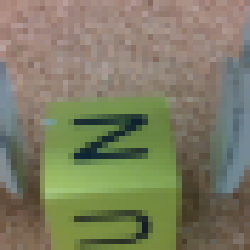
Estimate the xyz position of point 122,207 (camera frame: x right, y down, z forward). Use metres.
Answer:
(-0.001, 0.022, 0.155)

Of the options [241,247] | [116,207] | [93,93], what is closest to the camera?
[116,207]

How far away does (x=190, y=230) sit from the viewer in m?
0.180

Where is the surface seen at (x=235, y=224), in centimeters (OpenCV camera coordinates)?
(3.4, 3.1, 18.1)

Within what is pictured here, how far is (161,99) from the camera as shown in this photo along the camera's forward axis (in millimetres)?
171

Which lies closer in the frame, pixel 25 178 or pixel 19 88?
pixel 25 178

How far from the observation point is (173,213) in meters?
0.158

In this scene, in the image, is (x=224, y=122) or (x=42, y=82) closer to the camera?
(x=224, y=122)

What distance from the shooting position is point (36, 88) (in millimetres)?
225

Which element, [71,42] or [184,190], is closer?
[184,190]

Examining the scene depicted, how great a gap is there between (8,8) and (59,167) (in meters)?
0.124

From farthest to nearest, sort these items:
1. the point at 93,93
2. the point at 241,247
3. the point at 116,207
1. the point at 93,93
2. the point at 241,247
3. the point at 116,207

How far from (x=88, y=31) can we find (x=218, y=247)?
0.368 ft

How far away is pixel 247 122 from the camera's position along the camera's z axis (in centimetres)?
17.7

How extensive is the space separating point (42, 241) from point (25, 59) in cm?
8.4

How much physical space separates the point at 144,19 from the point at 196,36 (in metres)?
0.023

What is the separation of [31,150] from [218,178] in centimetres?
6.6

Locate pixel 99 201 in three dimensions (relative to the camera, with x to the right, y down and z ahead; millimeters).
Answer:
(-7, 20, 153)

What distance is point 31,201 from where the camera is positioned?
189 millimetres

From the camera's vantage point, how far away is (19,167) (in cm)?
19.3

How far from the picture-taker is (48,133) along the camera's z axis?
163mm

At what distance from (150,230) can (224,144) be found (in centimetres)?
3.3

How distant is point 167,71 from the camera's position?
23.0cm
